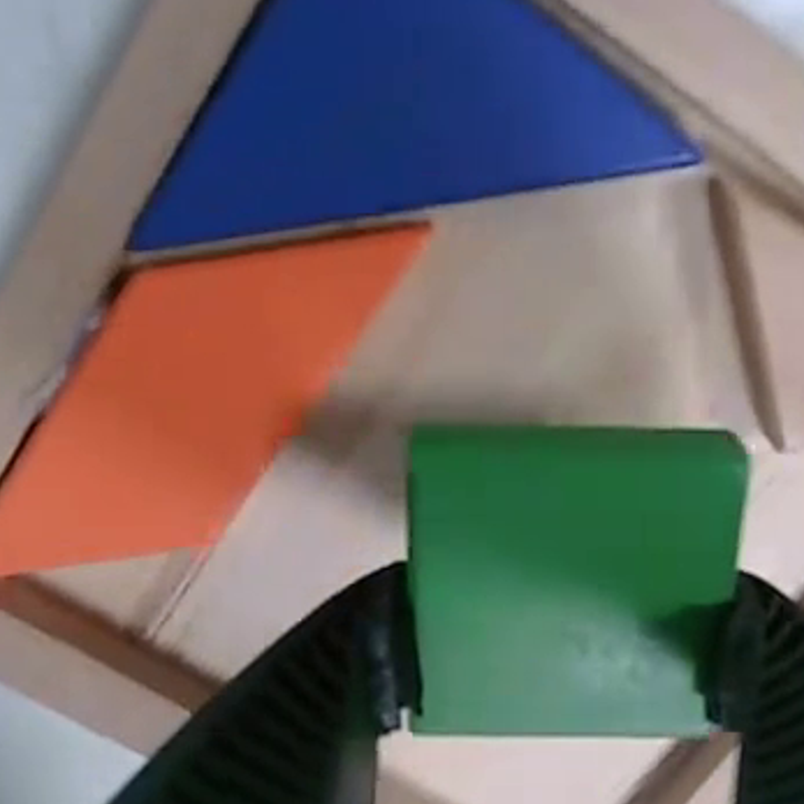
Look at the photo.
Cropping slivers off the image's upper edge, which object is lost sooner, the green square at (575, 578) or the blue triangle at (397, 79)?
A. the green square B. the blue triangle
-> B.
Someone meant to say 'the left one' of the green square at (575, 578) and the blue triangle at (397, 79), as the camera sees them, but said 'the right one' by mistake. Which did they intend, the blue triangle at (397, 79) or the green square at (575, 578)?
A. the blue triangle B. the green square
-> A.
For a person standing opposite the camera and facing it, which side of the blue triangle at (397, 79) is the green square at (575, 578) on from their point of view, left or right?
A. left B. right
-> A.
